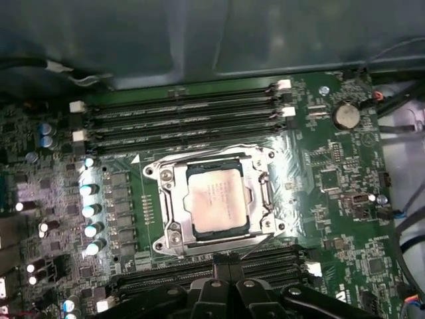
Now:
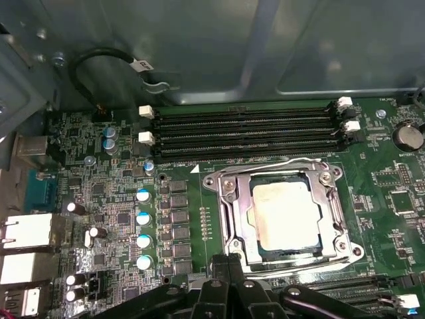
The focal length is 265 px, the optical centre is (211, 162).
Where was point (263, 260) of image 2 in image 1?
[197, 240]
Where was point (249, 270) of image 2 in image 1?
[186, 248]
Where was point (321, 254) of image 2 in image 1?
[248, 232]
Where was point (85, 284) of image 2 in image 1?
[45, 268]
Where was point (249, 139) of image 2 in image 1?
[187, 126]
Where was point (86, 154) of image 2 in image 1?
[27, 150]
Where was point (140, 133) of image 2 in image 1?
[73, 133]
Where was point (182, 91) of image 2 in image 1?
[116, 77]
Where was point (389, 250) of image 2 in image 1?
[310, 223]
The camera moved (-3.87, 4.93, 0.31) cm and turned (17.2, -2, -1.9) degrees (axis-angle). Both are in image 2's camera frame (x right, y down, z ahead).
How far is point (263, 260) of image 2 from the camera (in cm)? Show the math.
In image 1: (197, 240)
Lens distortion: small
Corrected for the turn = (197, 240) rotated by (-17.2, 2, 1.9) degrees = (200, 337)
Shift in y = 337 - 260 = 77 px
Pixels from centre = 337 - 162 = 175 px
Depth = (focal length · move down - pixels from centre · move ahead) / shift = (265 · 4.93 - 175 · 0.31) / 77 = (1306.45 - 54.25) / 77 = 1252.2 / 77 = 16.3 cm
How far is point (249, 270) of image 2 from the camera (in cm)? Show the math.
In image 1: (186, 248)
Lens distortion: small
Corrected for the turn = (186, 248) rotated by (-17.2, 2, 1.9) degrees = (187, 347)
Shift in y = 347 - 270 = 77 px
Pixels from centre = 347 - 162 = 185 px
Depth = (focal length · move down - pixels from centre · move ahead) / shift = (265 · 4.93 - 185 · 0.31) / 77 = (1306.45 - 57.35) / 77 = 1249.1 / 77 = 16.2 cm
